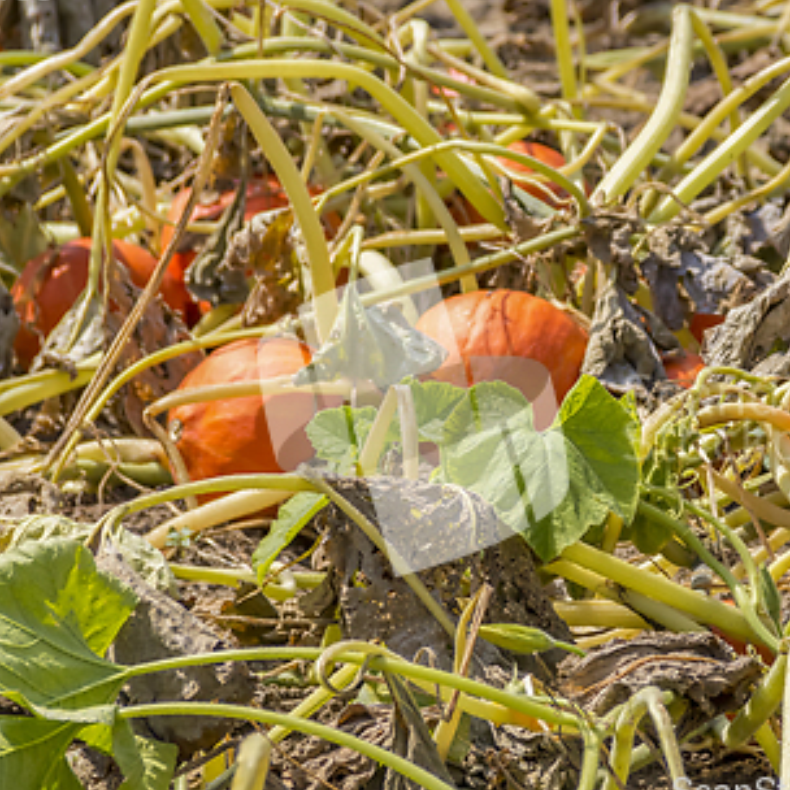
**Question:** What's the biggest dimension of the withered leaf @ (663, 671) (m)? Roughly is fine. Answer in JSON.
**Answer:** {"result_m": 0.14}

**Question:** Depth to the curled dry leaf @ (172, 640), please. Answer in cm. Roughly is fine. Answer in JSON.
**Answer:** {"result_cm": 124}

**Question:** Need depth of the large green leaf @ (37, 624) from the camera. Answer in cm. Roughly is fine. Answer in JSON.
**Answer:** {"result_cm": 118}

